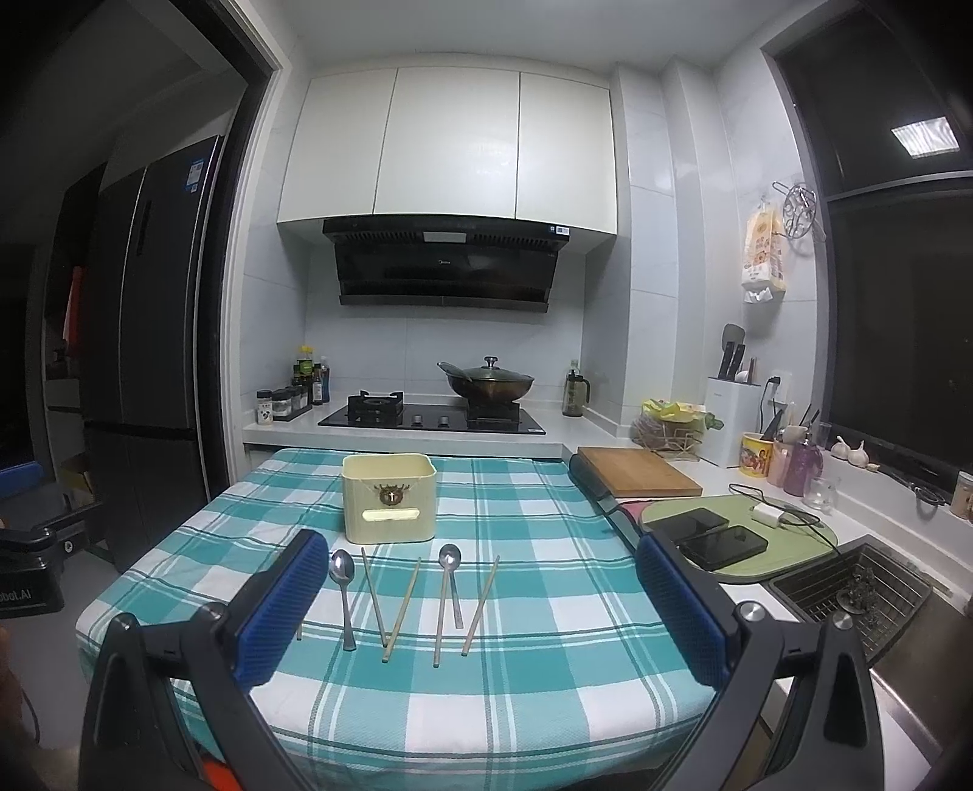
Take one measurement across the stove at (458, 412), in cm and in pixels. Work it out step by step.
Physical span ~ 70.2 cm
Edges: (342, 408), (530, 416)
Apparent span = sqrt((530 - 342)**2 + (416 - 408)**2) = 188 px
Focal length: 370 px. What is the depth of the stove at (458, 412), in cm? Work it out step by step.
Distance = focal length * physical span / apparent span = 370 * 70.2 / 188 = 138.2 cm
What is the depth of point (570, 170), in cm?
112.1
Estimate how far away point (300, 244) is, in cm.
133.3
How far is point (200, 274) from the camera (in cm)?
85.6
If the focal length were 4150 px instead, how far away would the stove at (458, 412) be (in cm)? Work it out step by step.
Distance = focal length * physical span / apparent span = 4150 * 70.2 / 188 = 1549.6 cm
